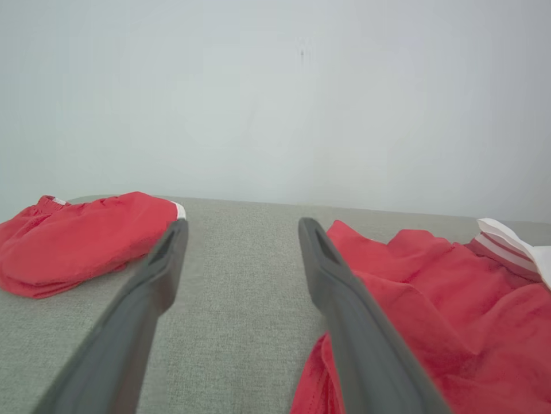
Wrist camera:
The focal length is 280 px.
more remote of the point at [481, 130] and the point at [258, 242] ... The point at [481, 130]
more remote of the point at [487, 136] and the point at [185, 367] ... The point at [487, 136]
more remote of the point at [70, 282] and the point at [454, 381] ... The point at [70, 282]
depth reading for the point at [150, 220] ... 274 mm
spatial distance the point at [150, 220] to the point at [258, 242] ... 134 mm
